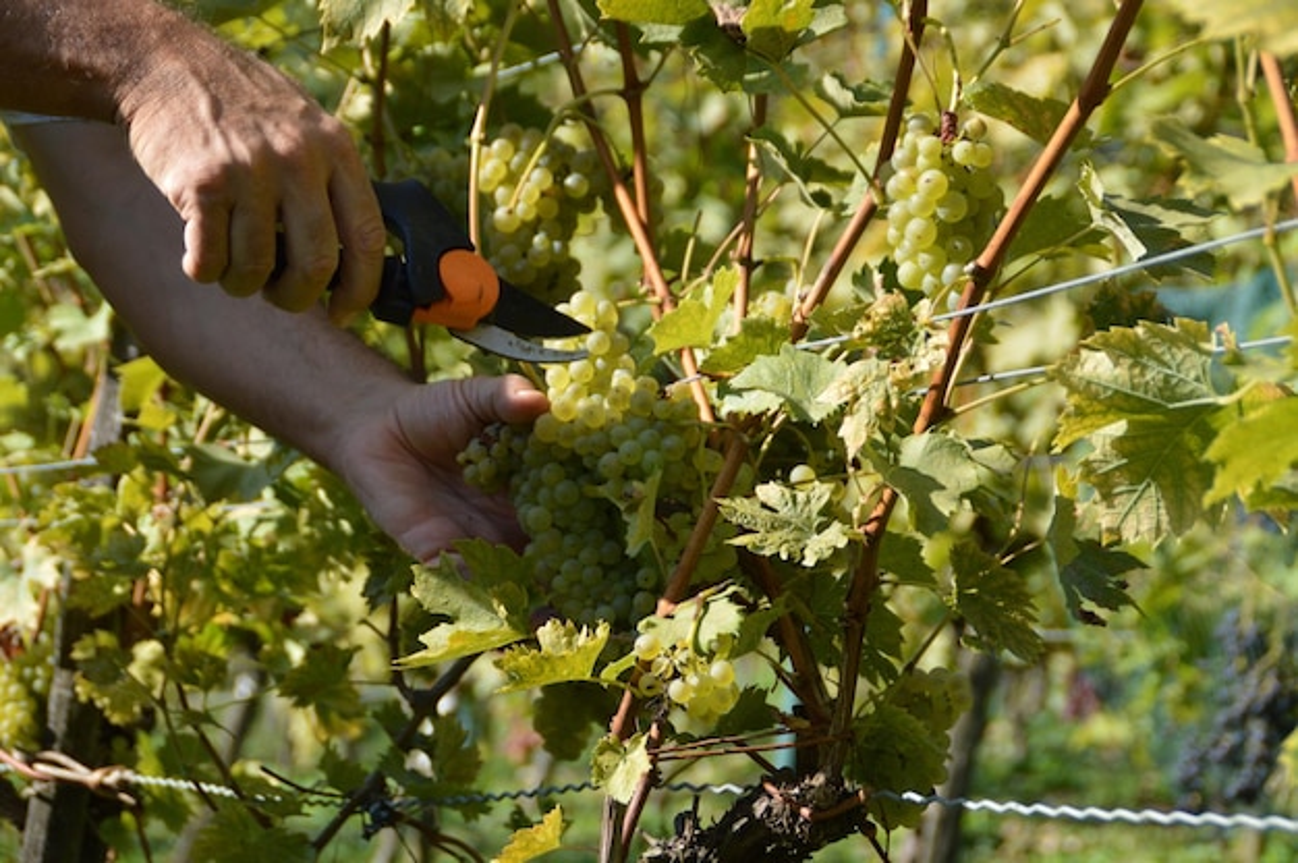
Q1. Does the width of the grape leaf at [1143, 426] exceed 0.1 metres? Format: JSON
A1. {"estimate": false}

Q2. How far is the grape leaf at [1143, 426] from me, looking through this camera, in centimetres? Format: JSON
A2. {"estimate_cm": 95.5}

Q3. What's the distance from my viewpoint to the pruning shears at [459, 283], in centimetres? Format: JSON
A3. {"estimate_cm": 112.1}

